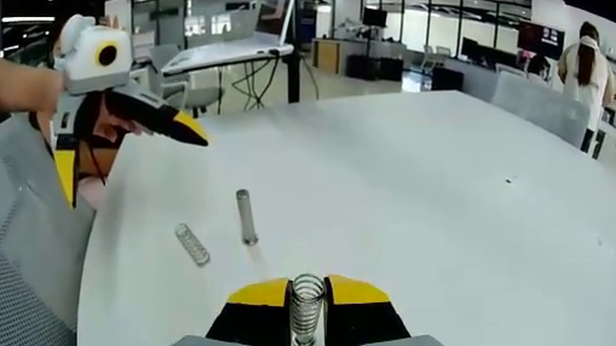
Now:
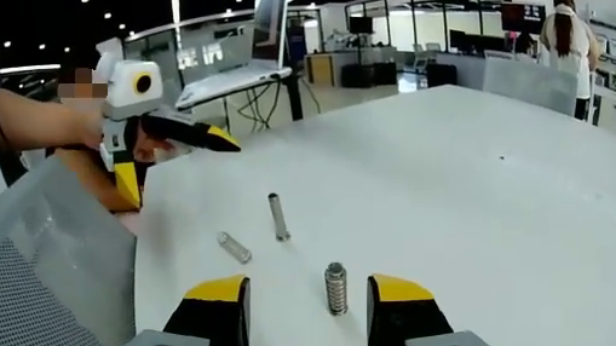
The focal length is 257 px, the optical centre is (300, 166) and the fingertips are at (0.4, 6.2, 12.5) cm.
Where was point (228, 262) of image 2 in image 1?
[182, 262]
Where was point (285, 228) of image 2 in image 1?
[253, 230]
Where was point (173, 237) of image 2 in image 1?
[123, 228]
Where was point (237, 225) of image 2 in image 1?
[200, 219]
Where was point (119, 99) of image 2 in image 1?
[76, 71]
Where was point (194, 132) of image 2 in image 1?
[159, 116]
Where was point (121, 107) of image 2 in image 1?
[79, 80]
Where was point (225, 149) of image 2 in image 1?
[190, 141]
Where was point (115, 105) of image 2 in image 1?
[72, 78]
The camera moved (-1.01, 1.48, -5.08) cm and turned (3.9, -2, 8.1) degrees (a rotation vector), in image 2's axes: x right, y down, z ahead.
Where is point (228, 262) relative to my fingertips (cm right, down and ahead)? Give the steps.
Match in image 1: (182, 262)
Lens distortion: too large to triangulate
Depth by eye ≈ 26.3 cm
Right of the camera ≈ -8.0 cm
Down from the camera ≈ 10.7 cm
Offset = (right, down, depth) - fingertips = (-8.0, 10.7, 26.3) - (0.4, 6.2, 12.5) = (-8.4, 4.5, 13.8) cm
Between the fingers? no
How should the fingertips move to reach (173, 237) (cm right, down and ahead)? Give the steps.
Match in image 1: (123, 228)
Lens distortion: too large to triangulate
Depth by eye ≈ 30.8 cm
Right of the camera ≈ -17.2 cm
Down from the camera ≈ 9.7 cm
Offset = (right, down, depth) - fingertips = (-17.2, 9.7, 30.8) - (0.4, 6.2, 12.5) = (-17.6, 3.5, 18.3) cm
Between the fingers? no
